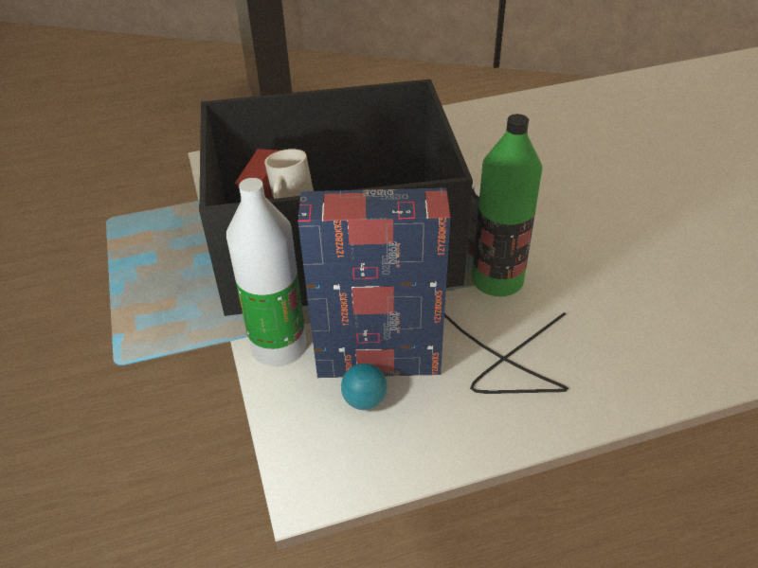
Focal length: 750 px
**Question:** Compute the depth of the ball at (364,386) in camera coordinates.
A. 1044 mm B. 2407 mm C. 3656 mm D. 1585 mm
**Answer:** A

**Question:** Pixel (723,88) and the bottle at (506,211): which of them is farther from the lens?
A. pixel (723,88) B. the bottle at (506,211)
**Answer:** A

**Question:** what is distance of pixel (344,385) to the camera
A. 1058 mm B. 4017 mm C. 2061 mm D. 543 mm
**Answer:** A

